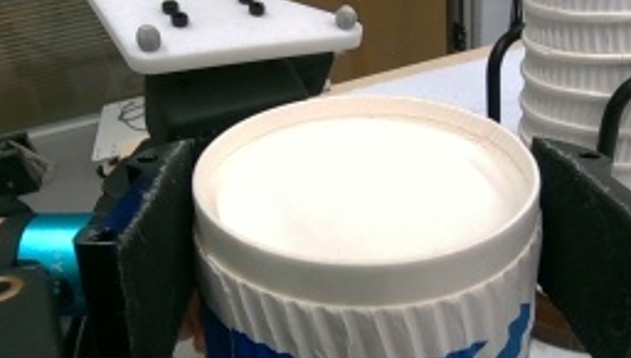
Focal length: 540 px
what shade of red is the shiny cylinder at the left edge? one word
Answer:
Turquoise
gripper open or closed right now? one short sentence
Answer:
The gripper is closed on a white paper cup.
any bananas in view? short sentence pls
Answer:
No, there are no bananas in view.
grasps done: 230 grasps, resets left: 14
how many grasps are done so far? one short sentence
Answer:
230 grasps are done so far.
What's the as-the-crow-flies distance from the surface at (575,198) to the cup seen at (366,319)?
Answer:
4 centimeters
